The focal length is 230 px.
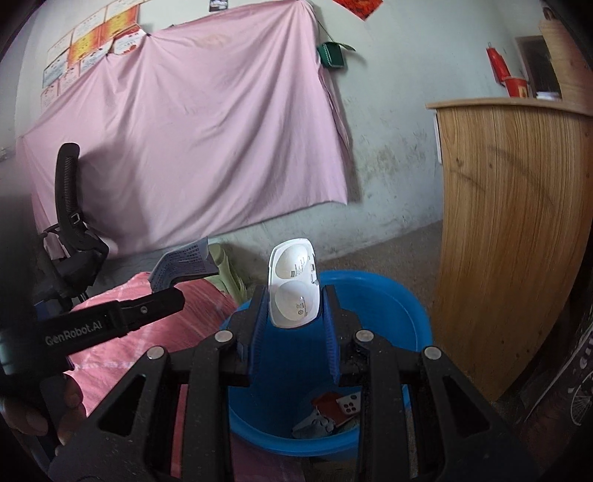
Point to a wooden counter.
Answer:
(515,229)

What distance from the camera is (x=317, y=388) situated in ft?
1.277

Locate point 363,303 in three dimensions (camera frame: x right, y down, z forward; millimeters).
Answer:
(104, 98, 311)

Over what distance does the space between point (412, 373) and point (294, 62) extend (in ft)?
3.774

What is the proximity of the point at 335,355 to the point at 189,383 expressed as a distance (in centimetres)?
5.1

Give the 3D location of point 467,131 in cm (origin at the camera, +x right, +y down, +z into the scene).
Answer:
(36.1, -21.7, 32.6)

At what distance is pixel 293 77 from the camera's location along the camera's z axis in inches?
33.83

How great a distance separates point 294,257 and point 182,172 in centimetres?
98.6

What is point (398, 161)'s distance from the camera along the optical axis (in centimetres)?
115.8

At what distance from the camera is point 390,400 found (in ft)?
0.154

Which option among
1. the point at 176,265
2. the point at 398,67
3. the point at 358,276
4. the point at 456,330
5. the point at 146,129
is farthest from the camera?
the point at 398,67

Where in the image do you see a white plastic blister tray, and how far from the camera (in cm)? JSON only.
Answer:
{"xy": [292, 285], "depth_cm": 11.9}

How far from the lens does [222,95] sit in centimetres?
85.5

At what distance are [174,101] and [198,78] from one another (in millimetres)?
158

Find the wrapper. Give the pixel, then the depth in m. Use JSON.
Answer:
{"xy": [183, 263], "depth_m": 0.167}

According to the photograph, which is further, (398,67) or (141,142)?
(398,67)

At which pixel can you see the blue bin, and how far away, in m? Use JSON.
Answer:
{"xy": [415, 319], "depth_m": 0.214}

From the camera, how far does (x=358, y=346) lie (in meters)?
0.073

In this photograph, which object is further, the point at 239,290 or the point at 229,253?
the point at 229,253

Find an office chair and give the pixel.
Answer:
(72, 222)

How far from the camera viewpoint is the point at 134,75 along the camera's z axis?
700 millimetres

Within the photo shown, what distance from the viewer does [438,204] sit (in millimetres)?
1315
